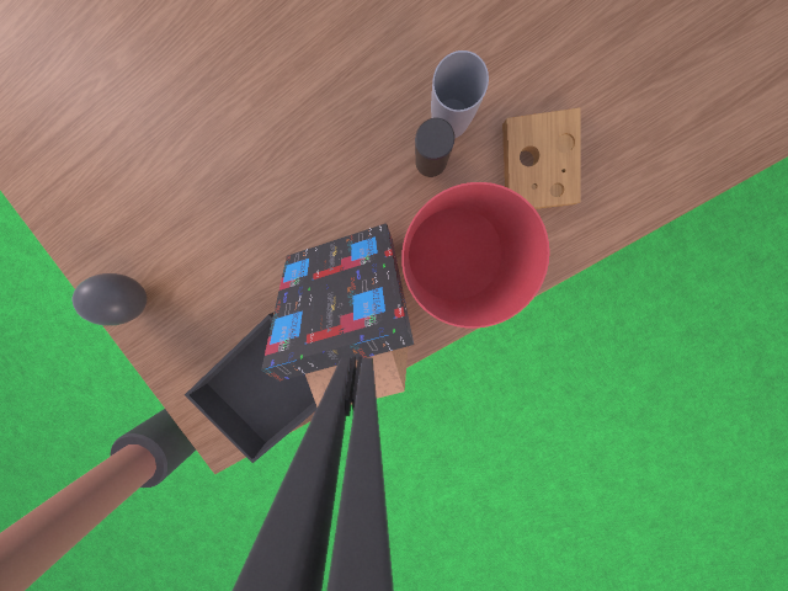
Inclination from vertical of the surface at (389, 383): 90°
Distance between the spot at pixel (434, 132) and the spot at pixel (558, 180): 6.0 in
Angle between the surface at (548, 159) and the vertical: 90°
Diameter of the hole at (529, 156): 0.8 in
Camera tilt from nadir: 10°
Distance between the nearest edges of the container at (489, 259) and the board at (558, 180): 0.8 in
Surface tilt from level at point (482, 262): 0°
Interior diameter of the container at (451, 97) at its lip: 1.8 in
